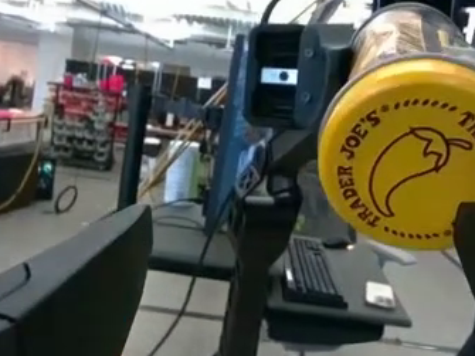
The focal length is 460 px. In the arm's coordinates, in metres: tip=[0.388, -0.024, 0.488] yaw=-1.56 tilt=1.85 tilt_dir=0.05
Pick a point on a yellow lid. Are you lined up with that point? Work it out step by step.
Yellow lid: pixel (421, 166)
Where the gripper would land if lowered vertically: (306, 222)
Offset right in the image ≈ 0.024 m
Offset up in the image ≈ -0.004 m
Image right, in the arm's axes = (cos(yaw), sin(yaw)) = (cos(-1.56), sin(-1.56)) = (0.011, -1.000)
Image up, in the arm's axes = (-sin(yaw), cos(yaw)) = (1.000, 0.011)
Move = offset right × image right + offset up × image up = 0.024 × (0.011, -1.000) + (-0.004) × (1.000, 0.011) = (-0.004, -0.024) m
Target = tip + move = (0.388, -0.024) + (-0.004, -0.024) = (0.384, -0.048) m
Length of the move = √((-0.004)² + (-0.024)²) = 0.024 m
Lined up (within 0.02 m)? 0.024 ≥ 0.02, so no
